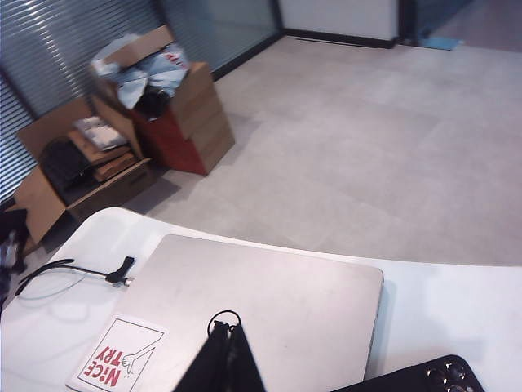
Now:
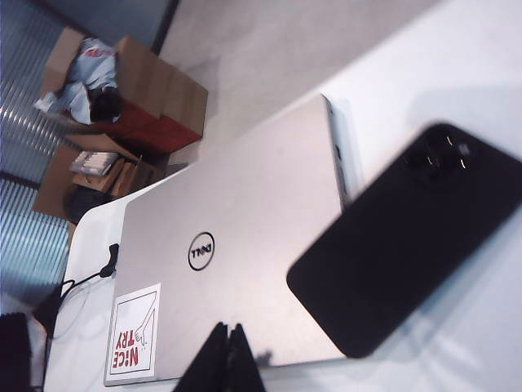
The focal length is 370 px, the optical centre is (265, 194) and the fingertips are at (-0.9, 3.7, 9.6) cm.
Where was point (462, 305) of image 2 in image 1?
out of view
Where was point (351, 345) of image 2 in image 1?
out of view
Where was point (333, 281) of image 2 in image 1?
out of view
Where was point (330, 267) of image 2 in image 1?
out of view
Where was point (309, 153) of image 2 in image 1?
[354, 311]
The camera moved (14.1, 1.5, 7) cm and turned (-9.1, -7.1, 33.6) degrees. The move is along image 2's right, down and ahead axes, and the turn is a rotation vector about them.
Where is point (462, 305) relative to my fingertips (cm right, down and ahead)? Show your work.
Same point in image 1: out of view, so can't triangulate
Estimated depth ≈ 22.6 cm
Right of the camera ≈ 11.9 cm
Down from the camera ≈ 6.7 cm
From the fingertips = (right, down, depth) - fingertips = (11.9, 6.7, 22.6) - (-0.9, 3.7, 9.6) = (12.8, 3.0, 13.0) cm
Would the fingertips close on that exact spot? no
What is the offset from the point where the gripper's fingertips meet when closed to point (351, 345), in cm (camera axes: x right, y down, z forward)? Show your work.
Same point in image 1: out of view, so can't triangulate
Estimated depth ≈ 23.5 cm
Right of the camera = (x - centre x) · depth / focal length = (351 - 265) · 23.5 / 370 = 5.5 cm
Down from the camera = (y - centre y) · depth / focal length = (345 - 194) · 23.5 / 370 = 9.6 cm
From the fingertips = (right, down, depth) - fingertips = (5.5, 9.6, 23.5) - (-0.9, 3.7, 9.6) = (6.4, 5.9, 13.9) cm
Would the fingertips close on that exact spot? no
